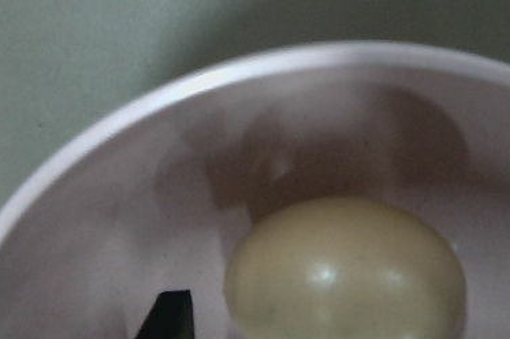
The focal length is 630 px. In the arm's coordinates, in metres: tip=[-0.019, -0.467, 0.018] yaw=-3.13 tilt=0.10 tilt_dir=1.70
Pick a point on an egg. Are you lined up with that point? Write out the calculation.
Egg: at (345, 289)
Going straight down, the gripper lands at: (378, 306)
Gap right in the image: about -0.009 m
Gap up in the image: about 0.015 m
Image right, in the arm's axes = (cos(yaw), sin(yaw)) = (cos(-3.13), sin(-3.13)) = (-1.000, -0.012)
Image up, in the arm's axes = (-sin(yaw), cos(yaw)) = (0.012, -1.000)
Move = gap right * image right + gap up * image up = -0.009 * (-1.000, -0.012) + 0.015 * (0.012, -1.000) = (0.009, -0.015) m
Target = tip + move = (-0.019, -0.467) + (0.009, -0.015) = (-0.010, -0.482) m
Length of the move = sqrt(0.009^2 + (-0.015)^2) = 0.017 m
Lined up (within 0.02 m)? 0.017 < 0.02, so yes
